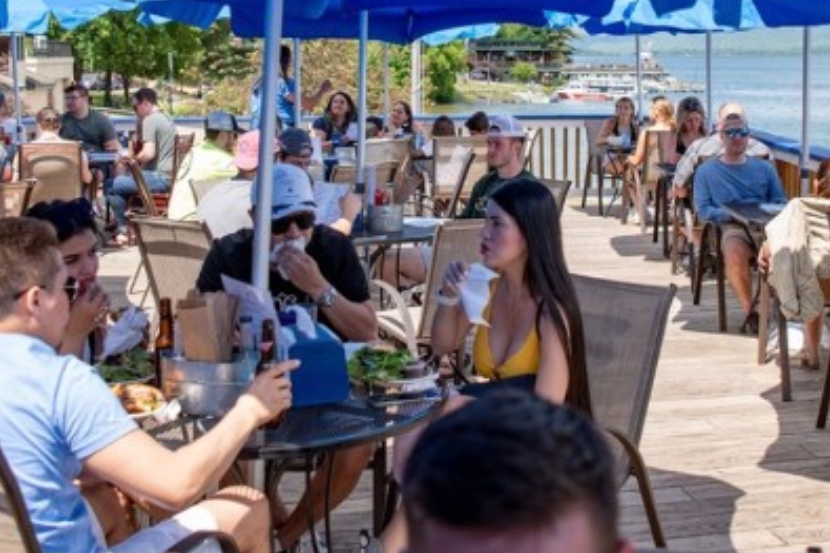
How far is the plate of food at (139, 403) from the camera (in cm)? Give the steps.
Endpoints: (118, 400), (168, 400)
Actual size ≈ 14.2 cm
Apparent size = 168 - 118 = 50 px
Focal length ≈ 1190 px
Depth = focal length · actual size / apparent size = 1190 · 14.2 / 50 = 338.0 cm
